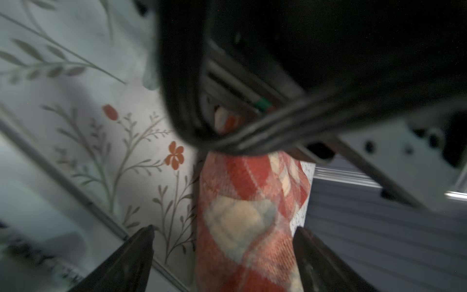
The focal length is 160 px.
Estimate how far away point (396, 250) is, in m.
0.58
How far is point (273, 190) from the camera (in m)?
0.12
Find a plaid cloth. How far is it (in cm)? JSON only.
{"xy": [253, 191], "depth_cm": 11.0}
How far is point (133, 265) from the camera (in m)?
0.07
